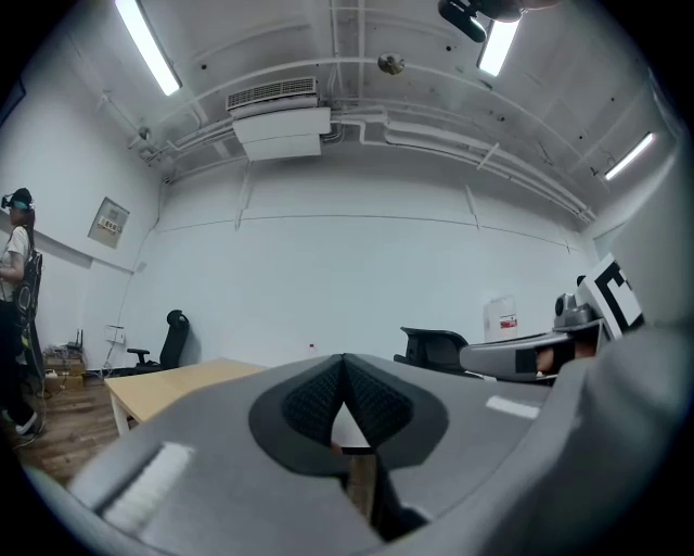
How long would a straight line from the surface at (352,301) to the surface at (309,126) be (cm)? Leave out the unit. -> 174.3
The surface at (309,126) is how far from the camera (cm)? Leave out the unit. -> 127.0
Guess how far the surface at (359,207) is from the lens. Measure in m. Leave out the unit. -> 1.606
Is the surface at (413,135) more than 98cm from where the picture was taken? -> Yes.
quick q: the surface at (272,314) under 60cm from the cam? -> No.
